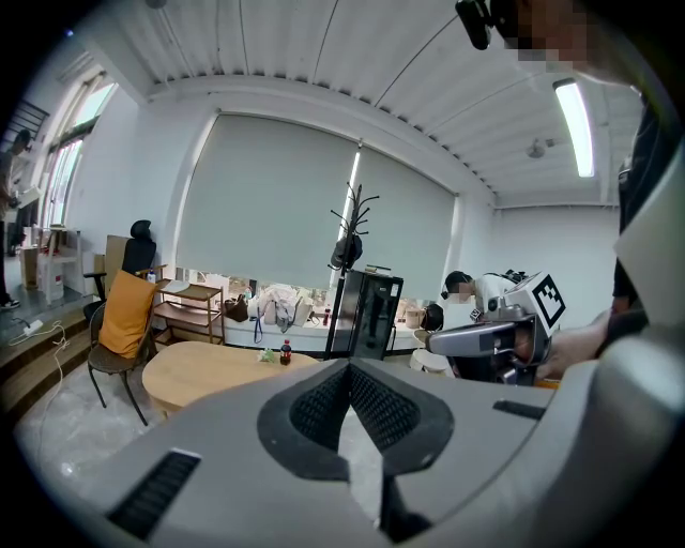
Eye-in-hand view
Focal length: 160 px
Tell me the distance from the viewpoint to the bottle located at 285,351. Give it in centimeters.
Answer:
The bottle located at 285,351 sits about 84.9 cm away.
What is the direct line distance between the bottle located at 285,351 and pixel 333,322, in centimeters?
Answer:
55.1 cm or so.
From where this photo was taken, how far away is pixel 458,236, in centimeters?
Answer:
216.7 cm, roughly.
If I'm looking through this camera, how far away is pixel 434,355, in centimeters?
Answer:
Looks like 175.2 cm.
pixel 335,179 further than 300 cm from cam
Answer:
No.
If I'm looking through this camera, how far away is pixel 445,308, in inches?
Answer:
Somewhere near 85.1 in.
